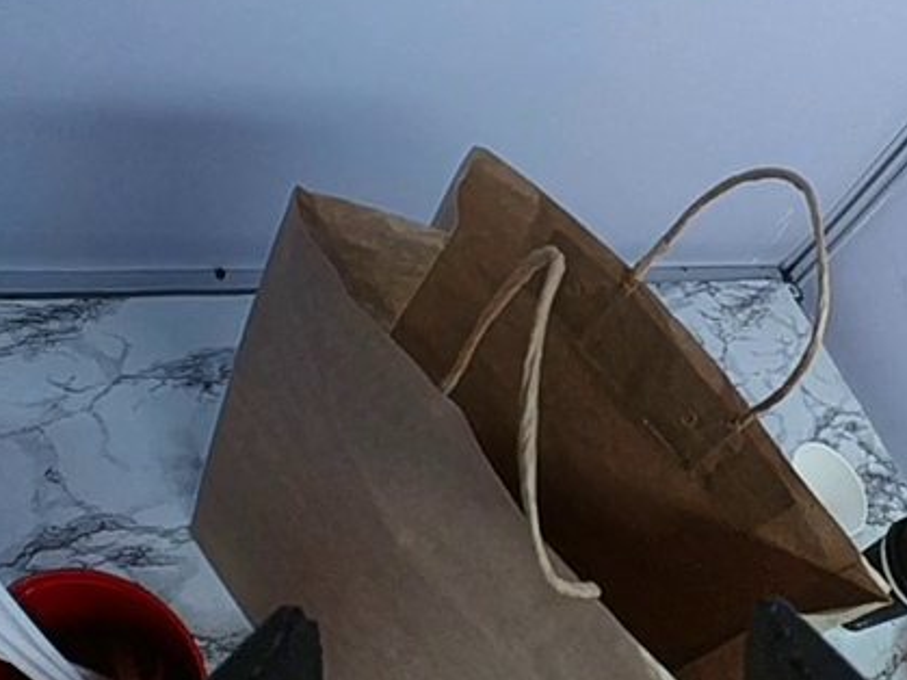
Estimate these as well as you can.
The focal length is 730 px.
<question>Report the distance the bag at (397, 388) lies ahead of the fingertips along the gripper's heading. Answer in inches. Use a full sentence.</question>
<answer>Measured along the approach axis, the fingertips are short of the bag at (397, 388) by 5.0 inches.</answer>
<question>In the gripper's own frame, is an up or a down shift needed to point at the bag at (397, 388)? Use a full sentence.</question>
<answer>For pointing at the bag at (397, 388), the required vertical shift in the gripper frame is down.</answer>
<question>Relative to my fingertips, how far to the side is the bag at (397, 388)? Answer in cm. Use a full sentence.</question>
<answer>Centering the tool tip on the bag at (397, 388) calls for a sideways translation of 4.1 centimeters to the left.</answer>
